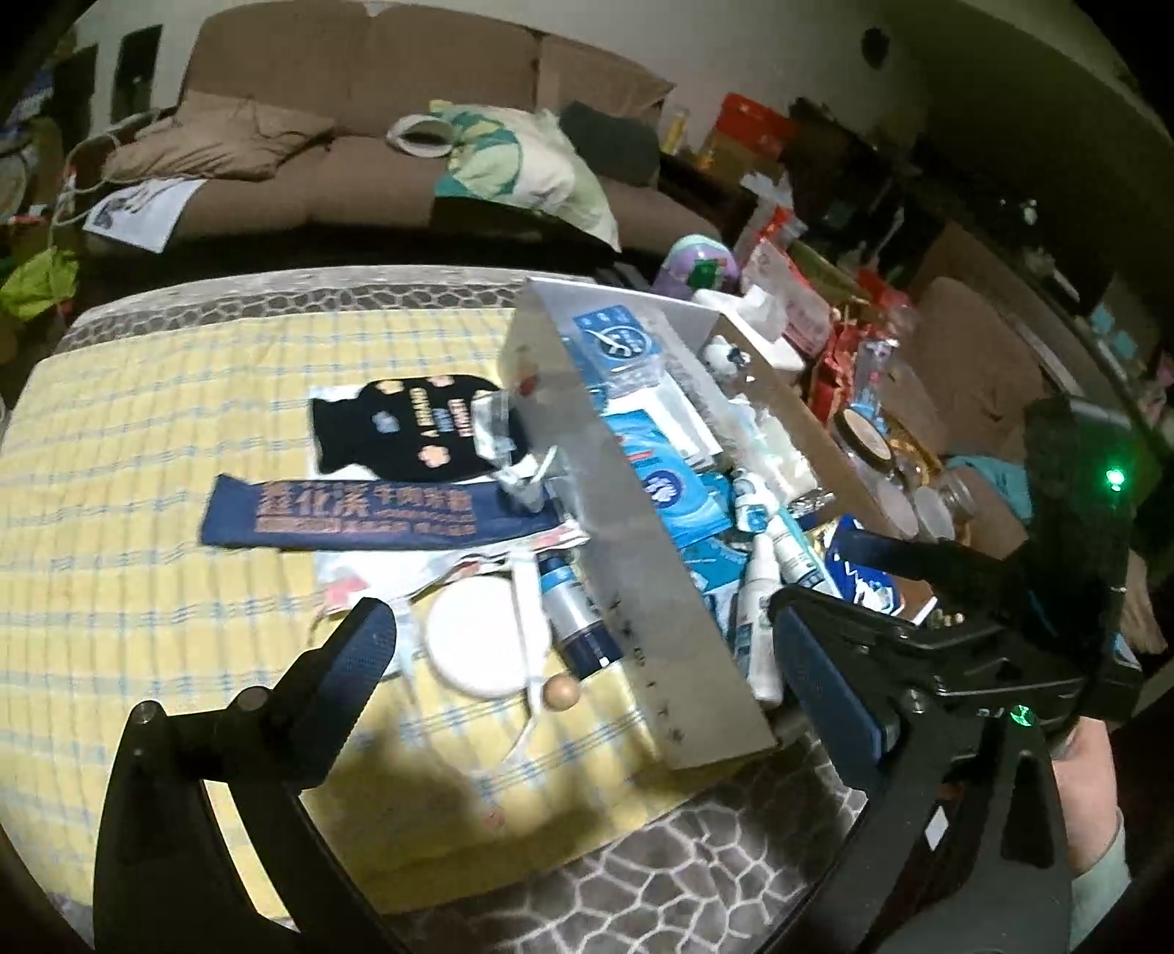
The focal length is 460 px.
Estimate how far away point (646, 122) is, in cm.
131.1
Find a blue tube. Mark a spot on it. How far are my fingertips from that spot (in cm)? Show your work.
Where the fingertips would meet: pixel (582, 592), depth ≈ 13.1 cm
Blue tube: pixel (577, 617), depth ≈ 28.0 cm
Forward = object depth - fingertip depth = 28.0 - 13.1 = 14.9 cm
Right of the fingertips ≈ -0.4 cm
Down from the fingertips ≈ 5.7 cm
Distance = √(forward² + right² + down²) = √(14.9² + (-0.4)² + 5.7²) = 16.0 cm
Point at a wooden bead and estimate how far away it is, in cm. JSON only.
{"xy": [562, 690], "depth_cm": 25.6}
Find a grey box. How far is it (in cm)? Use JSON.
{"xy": [632, 529], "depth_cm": 26.9}
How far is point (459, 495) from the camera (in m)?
0.337
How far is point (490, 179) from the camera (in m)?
0.809
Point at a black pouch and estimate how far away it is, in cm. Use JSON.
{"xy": [397, 434], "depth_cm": 33.2}
